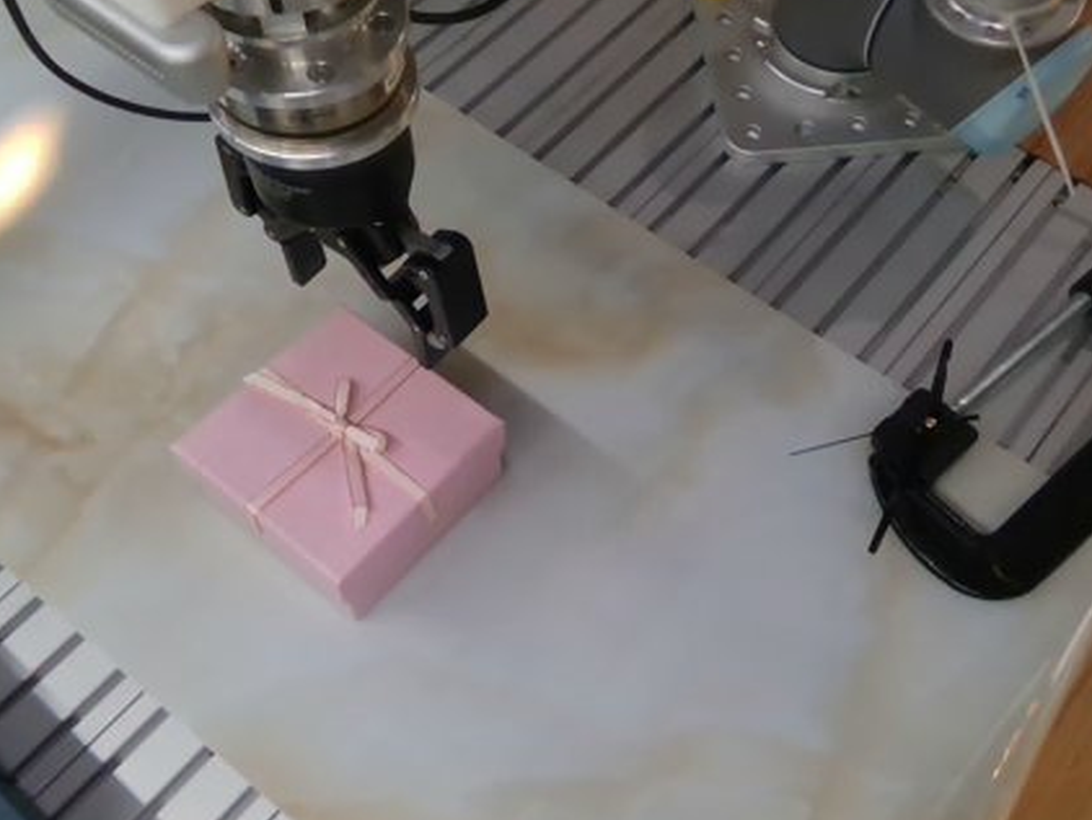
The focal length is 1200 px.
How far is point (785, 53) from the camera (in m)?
1.007
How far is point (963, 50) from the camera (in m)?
0.845
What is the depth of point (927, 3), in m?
0.853
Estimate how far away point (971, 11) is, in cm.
82.4
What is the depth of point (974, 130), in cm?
88.6
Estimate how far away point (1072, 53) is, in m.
0.841
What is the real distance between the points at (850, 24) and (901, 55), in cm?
5.2
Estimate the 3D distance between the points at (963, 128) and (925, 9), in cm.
9.3
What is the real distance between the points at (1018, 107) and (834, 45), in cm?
17.5
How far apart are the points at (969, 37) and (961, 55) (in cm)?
1.8
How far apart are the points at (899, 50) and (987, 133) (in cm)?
9.3
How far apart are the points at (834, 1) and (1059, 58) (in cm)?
18.1
